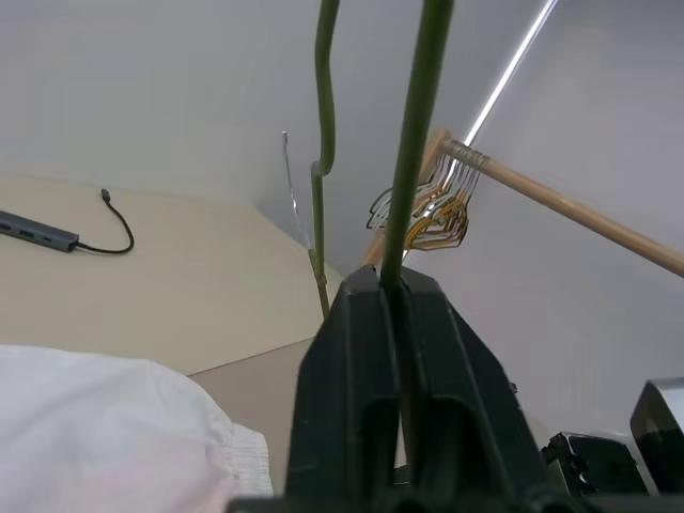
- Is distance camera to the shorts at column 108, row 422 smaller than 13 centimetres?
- no
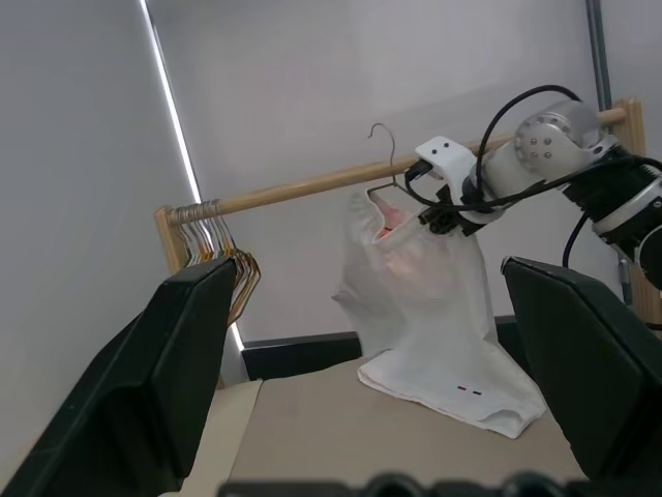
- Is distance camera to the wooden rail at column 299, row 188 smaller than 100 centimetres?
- yes
